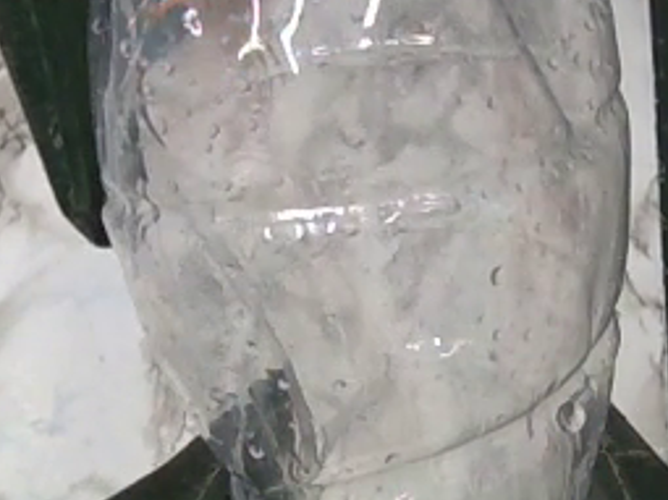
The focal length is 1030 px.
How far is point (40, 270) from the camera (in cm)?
44.9
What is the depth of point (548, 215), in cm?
9.3
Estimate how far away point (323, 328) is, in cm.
8.8
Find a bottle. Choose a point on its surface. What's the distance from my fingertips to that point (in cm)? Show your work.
Where the fingertips would meet: pixel (434, 417), depth ~ 14.9 cm
Bottle: pixel (362, 124), depth ~ 8.6 cm
Forward = object depth - fingertip depth = 8.6 - 14.9 = -6.3 cm
Right of the fingertips ~ -0.3 cm
Down from the fingertips ~ -3.2 cm
Total distance = sqrt(forward**2 + right**2 + down**2) = sqrt((-6.3)**2 + (-0.3)**2 + (-3.2)**2) = 7.1 cm
